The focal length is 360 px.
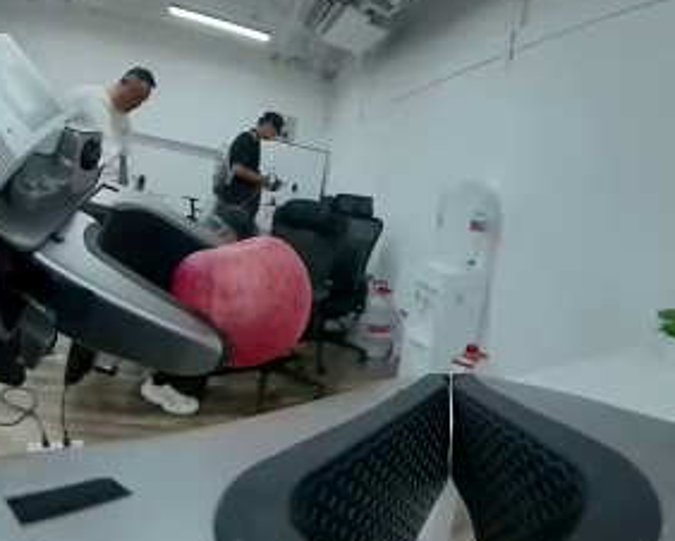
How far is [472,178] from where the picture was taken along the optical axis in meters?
1.986

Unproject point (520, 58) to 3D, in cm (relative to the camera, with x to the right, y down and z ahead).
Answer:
(95.0, -116.4, 156.8)

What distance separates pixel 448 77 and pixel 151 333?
106.19 inches

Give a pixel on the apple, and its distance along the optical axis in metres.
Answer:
[250,298], 0.186 metres

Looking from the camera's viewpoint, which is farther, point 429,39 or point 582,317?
point 429,39

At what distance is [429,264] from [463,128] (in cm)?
96.3

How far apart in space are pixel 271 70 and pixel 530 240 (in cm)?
504.5

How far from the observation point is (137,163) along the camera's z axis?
502.4cm

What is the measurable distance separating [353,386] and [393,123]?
2282 millimetres

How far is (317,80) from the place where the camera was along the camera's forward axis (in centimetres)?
536.1

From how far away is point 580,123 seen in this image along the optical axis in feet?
3.987

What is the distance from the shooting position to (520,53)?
5.145 ft

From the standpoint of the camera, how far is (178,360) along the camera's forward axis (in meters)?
0.173

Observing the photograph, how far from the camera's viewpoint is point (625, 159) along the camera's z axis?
1.013 metres

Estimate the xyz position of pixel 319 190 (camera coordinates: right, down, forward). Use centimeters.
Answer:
(-28.8, -114.8, 531.0)

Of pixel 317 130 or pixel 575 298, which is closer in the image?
pixel 575 298

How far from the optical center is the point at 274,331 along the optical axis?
0.194 m

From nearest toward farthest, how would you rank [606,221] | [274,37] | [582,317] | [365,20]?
1. [606,221]
2. [582,317]
3. [365,20]
4. [274,37]
